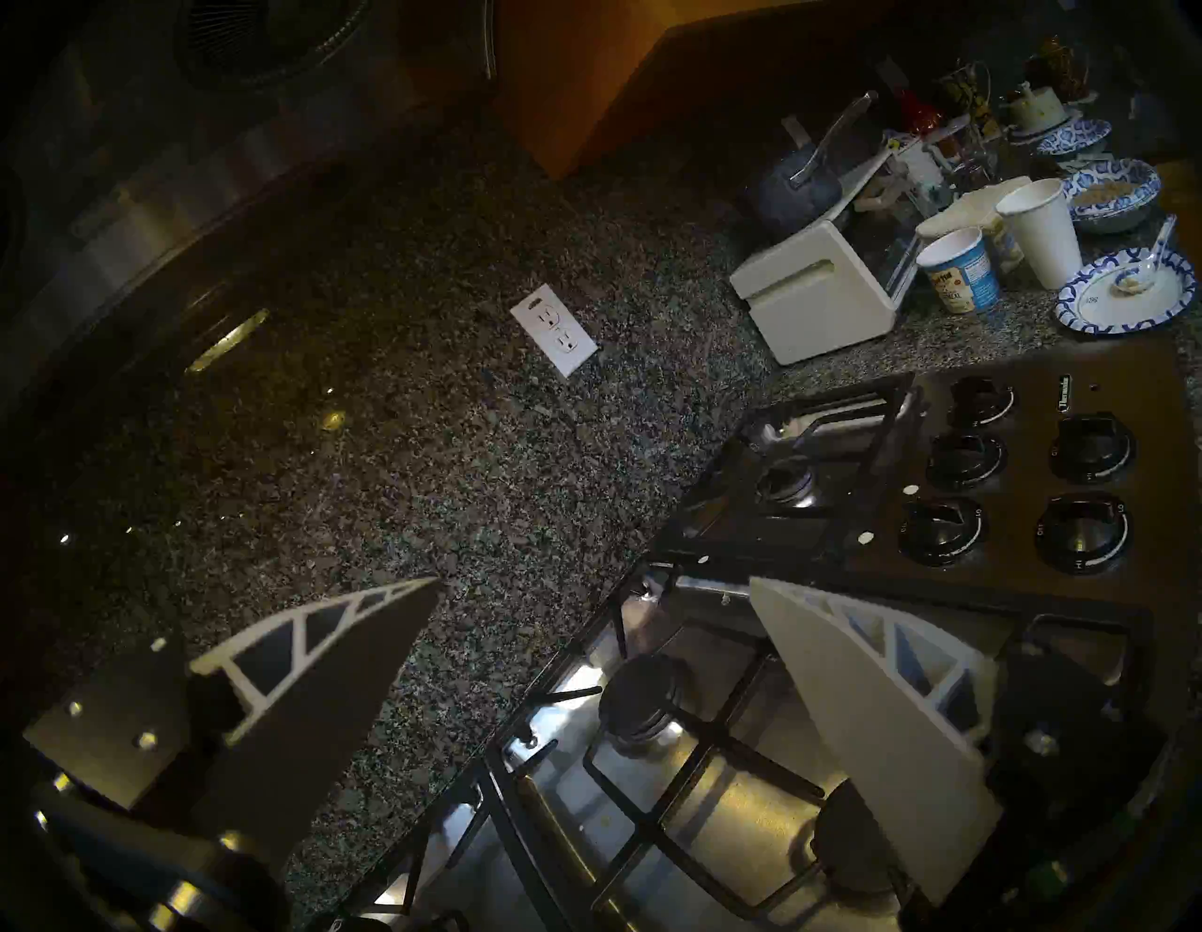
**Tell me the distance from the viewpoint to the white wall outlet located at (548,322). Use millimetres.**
597 mm.

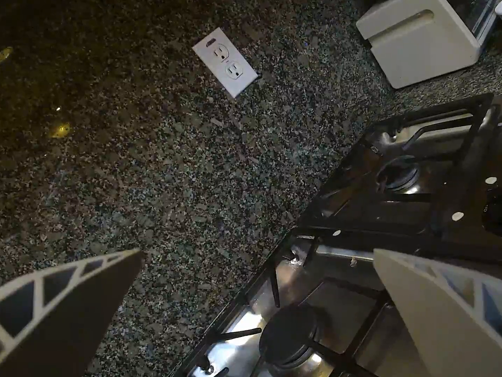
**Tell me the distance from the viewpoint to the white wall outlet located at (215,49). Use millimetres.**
590 mm.

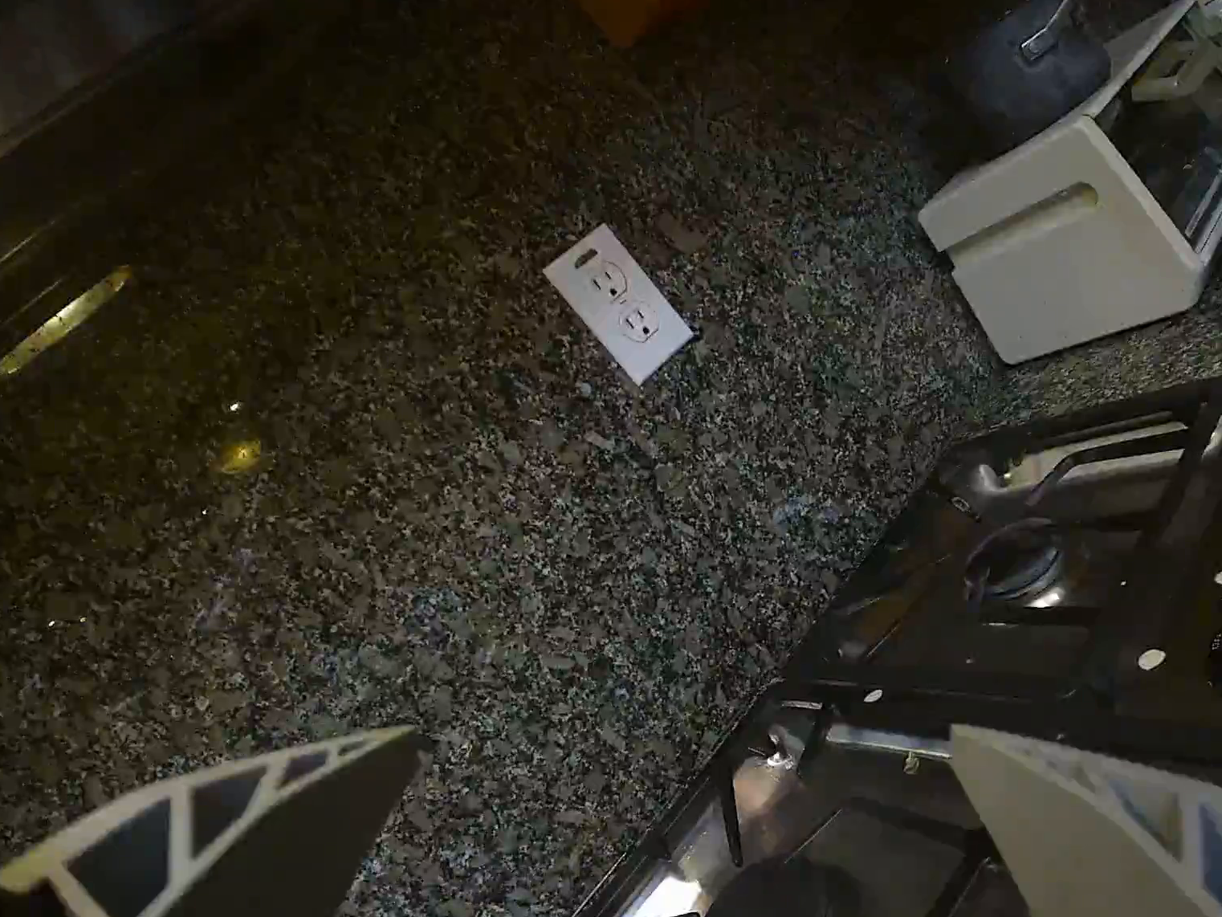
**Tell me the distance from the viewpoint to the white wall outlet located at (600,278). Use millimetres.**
595 mm.

